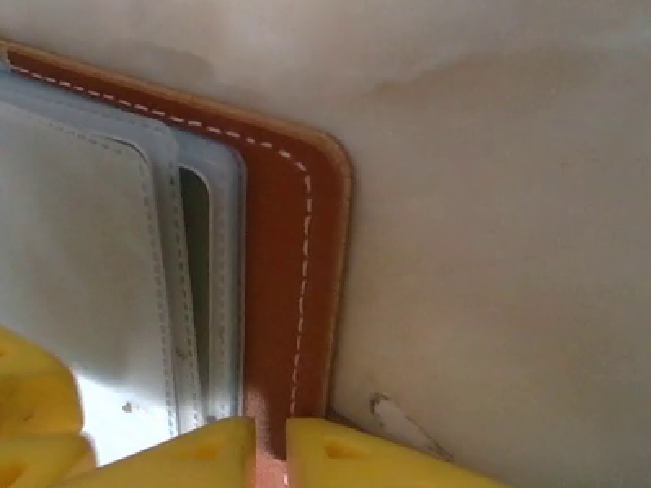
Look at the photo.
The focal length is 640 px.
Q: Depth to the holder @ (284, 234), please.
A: Roughly 0.080 m from the viewpoint.
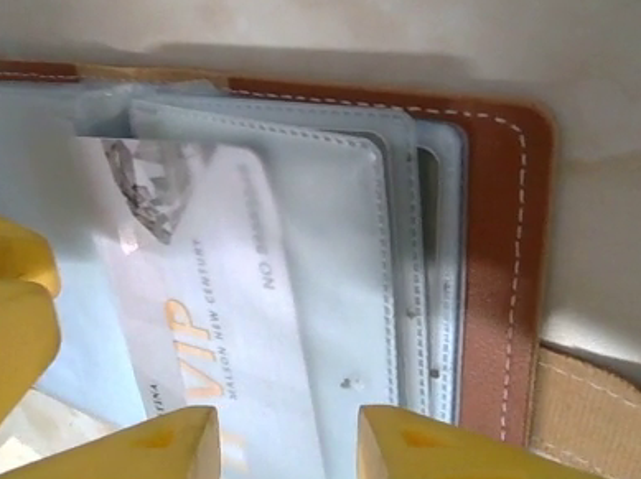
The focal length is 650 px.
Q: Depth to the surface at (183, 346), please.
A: Roughly 0.144 m from the viewpoint.
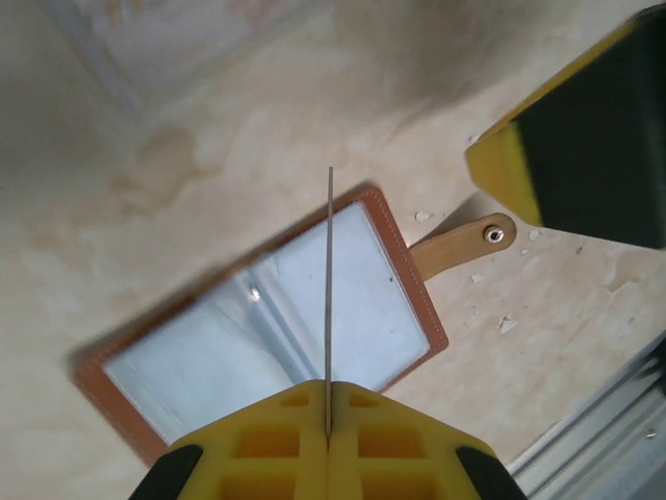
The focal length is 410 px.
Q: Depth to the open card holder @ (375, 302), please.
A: Roughly 0.206 m from the viewpoint.
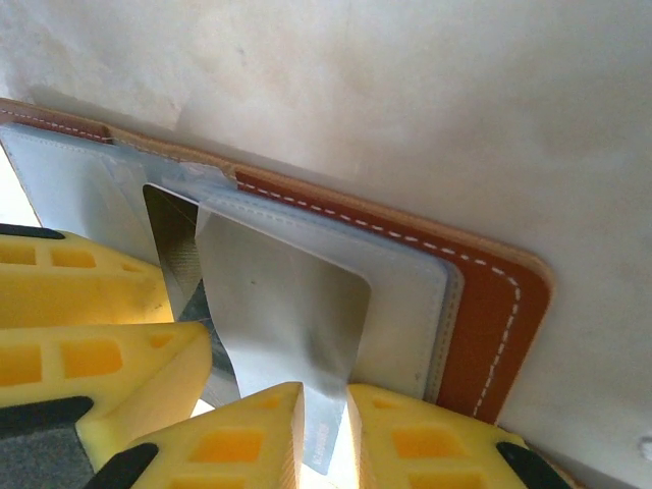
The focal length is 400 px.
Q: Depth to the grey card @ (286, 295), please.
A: Roughly 0.083 m from the viewpoint.
